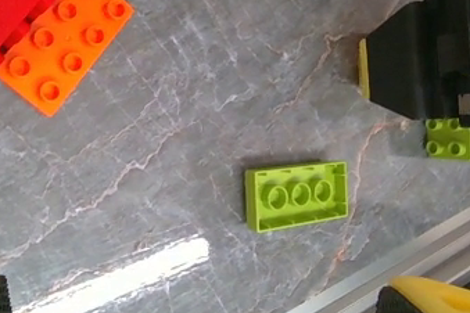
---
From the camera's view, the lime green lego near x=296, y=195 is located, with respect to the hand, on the right.
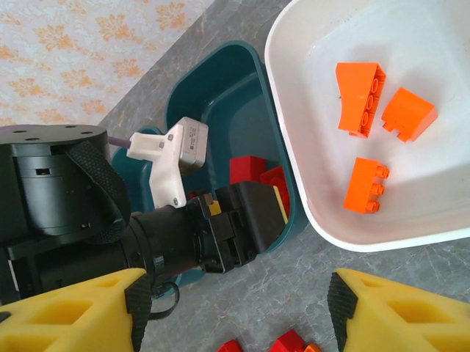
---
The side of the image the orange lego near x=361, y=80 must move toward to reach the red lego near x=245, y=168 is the left.
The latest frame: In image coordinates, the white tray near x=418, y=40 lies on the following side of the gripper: right.
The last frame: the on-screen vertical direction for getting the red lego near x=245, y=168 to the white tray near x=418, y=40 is up
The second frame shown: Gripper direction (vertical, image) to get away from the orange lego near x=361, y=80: down.
